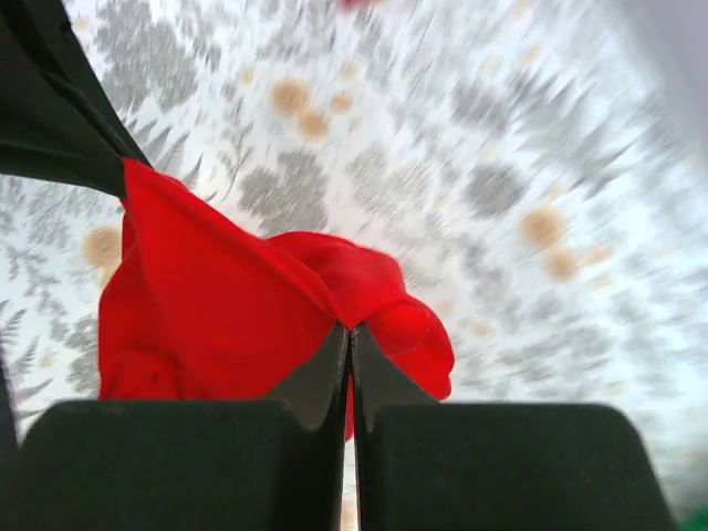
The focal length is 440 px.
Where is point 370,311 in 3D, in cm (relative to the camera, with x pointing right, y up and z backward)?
(0.6, -1.4, -15.4)

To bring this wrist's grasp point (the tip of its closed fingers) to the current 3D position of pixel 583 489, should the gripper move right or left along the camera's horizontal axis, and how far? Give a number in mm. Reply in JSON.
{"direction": "right", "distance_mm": 17}

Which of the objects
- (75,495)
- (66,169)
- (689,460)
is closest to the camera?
(75,495)

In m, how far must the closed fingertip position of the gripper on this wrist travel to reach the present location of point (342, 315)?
0.005

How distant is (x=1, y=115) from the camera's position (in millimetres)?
171

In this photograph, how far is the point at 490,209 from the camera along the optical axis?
0.431m

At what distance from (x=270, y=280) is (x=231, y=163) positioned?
301 millimetres

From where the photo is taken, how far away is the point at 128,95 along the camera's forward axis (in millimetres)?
451

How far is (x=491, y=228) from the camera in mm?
427

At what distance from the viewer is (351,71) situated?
45.9cm

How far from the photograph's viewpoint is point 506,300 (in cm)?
41.4

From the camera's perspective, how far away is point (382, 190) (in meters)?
0.434

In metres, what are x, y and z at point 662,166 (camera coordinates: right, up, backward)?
(0.317, 0.107, -0.442)

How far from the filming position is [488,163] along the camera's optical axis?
441mm

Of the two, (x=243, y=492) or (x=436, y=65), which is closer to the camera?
(x=243, y=492)

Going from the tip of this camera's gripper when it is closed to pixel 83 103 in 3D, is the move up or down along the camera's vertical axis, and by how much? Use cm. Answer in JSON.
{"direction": "up", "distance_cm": 9.0}

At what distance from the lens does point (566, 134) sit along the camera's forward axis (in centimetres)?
44.8

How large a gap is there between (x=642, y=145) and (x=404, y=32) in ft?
0.910

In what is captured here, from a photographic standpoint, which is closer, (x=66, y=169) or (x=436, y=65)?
(x=66, y=169)

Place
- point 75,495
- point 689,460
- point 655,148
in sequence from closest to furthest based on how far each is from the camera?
1. point 75,495
2. point 689,460
3. point 655,148

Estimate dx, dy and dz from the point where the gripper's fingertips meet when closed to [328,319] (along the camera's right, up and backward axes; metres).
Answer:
(-0.008, 0.001, -0.012)

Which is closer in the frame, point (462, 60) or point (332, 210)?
point (332, 210)

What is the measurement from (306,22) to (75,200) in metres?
0.305

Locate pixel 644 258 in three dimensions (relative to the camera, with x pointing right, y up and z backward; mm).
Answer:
(285, 12, -423)

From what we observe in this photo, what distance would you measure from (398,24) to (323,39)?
84mm

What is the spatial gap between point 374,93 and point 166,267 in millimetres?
342

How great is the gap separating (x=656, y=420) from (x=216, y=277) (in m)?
0.419
